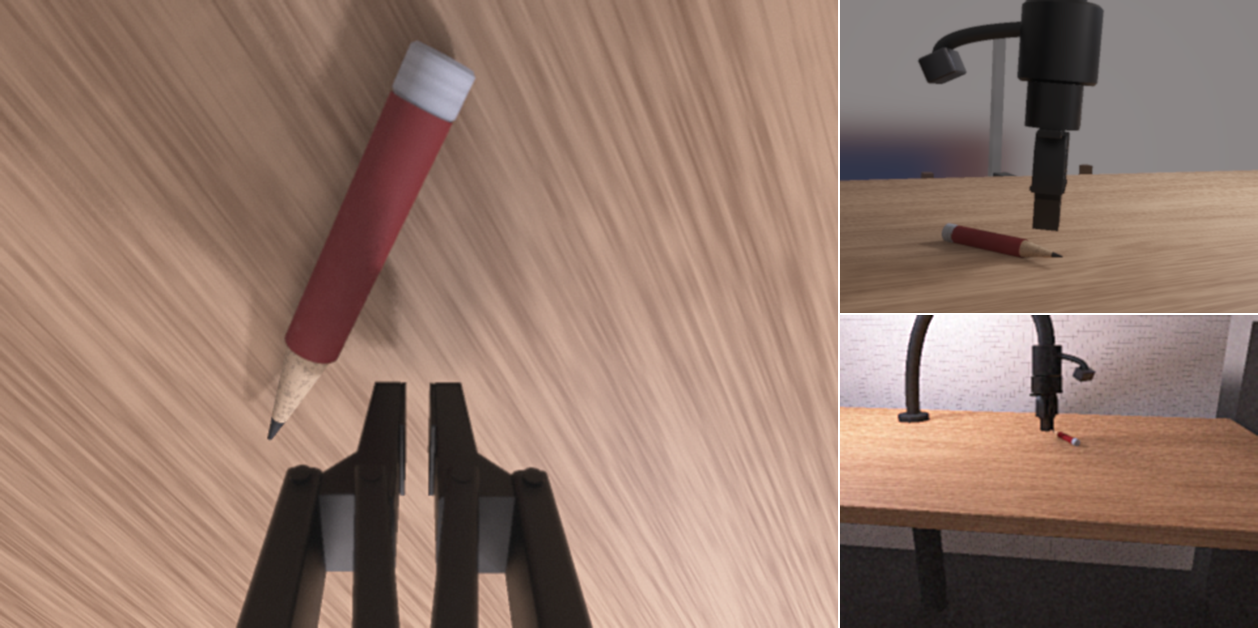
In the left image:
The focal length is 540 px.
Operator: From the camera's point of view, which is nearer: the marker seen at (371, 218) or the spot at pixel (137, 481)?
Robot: the marker seen at (371, 218)
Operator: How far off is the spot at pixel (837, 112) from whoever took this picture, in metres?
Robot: 0.141 m
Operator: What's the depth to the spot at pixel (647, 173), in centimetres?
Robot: 14.7 cm
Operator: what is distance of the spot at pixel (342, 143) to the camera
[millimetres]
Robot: 143 mm
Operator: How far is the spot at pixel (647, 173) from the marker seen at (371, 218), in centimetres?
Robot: 7.7 cm
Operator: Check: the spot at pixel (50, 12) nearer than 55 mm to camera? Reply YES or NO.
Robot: NO
